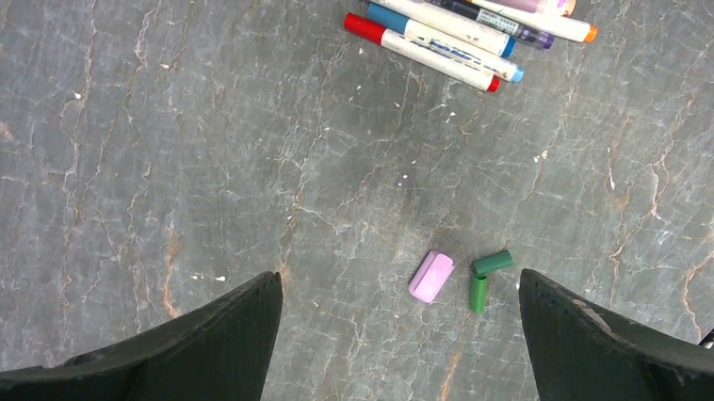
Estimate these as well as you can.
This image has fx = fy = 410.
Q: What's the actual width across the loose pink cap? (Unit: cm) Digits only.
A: 2.4
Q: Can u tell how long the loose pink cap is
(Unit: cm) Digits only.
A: 4.3
